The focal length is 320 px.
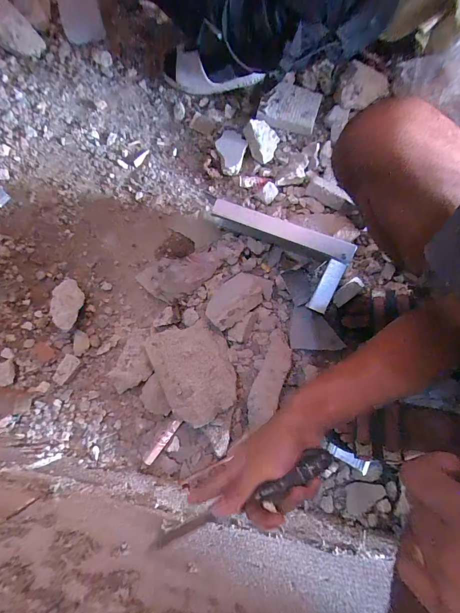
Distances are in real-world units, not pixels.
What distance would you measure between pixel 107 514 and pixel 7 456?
0.802 ft

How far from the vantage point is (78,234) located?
2.473 ft

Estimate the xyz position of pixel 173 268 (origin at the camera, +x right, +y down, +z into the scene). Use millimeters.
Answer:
(-119, -80, 665)

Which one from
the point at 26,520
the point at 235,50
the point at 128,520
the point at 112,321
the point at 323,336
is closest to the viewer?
the point at 26,520

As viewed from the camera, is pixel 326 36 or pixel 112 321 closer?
pixel 326 36

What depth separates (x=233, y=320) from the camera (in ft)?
2.083

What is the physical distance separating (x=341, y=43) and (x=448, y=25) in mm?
252

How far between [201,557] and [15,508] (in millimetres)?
245

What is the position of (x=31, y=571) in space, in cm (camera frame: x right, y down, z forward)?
(-19.3, 25.8, 30.7)

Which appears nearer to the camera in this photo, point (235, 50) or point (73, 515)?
point (73, 515)

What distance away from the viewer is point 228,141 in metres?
0.719

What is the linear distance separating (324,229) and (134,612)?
25.75 inches

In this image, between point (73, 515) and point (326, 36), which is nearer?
point (73, 515)

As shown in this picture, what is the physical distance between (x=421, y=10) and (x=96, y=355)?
40.09 inches

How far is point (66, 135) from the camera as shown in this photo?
0.794 m

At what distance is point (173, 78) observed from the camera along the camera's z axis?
77.3 centimetres

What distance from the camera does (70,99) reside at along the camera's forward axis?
814 millimetres

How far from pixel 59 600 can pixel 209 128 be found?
2.857 feet

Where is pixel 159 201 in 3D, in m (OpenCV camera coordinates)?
(-0.170, -0.254, 0.764)

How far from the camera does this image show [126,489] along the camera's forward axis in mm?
526

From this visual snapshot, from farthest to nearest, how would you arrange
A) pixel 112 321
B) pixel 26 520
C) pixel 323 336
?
pixel 112 321
pixel 323 336
pixel 26 520

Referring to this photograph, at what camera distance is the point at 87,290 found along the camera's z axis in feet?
2.371

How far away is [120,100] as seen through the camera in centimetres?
80.3
